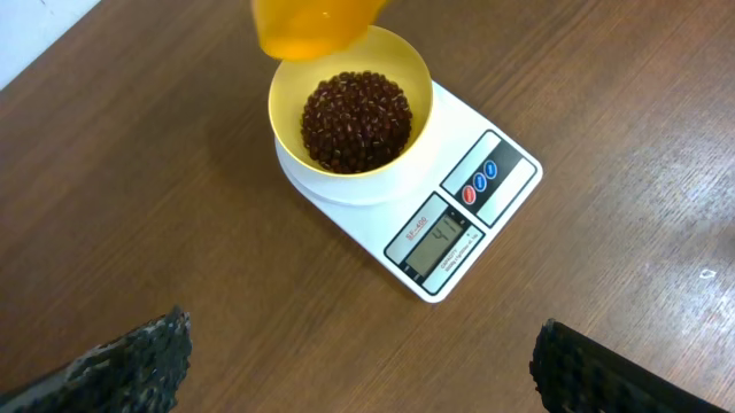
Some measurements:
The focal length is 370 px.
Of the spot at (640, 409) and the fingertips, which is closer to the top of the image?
the fingertips
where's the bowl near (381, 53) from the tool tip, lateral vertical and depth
11 millimeters to the right / 52 millimeters up / 247 millimeters forward
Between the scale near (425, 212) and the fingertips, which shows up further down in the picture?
the fingertips
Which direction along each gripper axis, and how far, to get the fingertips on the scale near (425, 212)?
48 millimeters to the right / 68 millimeters down / 205 millimeters forward
